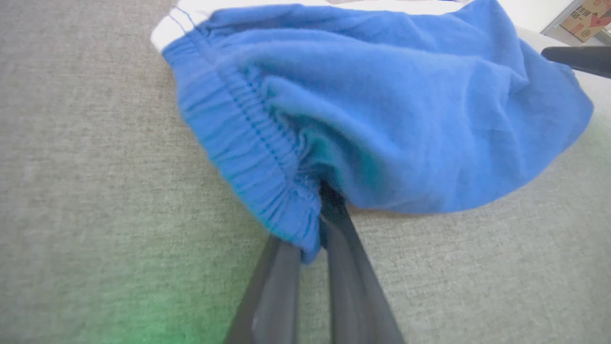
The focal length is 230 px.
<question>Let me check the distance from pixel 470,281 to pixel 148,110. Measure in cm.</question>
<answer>Estimated: 15.6 centimetres.</answer>
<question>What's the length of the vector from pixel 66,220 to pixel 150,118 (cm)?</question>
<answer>roughly 4.6 centimetres</answer>
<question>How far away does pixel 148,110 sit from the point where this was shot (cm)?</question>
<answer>9.6 centimetres.</answer>
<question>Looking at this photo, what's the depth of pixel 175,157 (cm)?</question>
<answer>The camera is 9.0 centimetres from pixel 175,157.</answer>
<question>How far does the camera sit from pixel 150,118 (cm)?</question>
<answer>It's about 9.5 centimetres away.</answer>
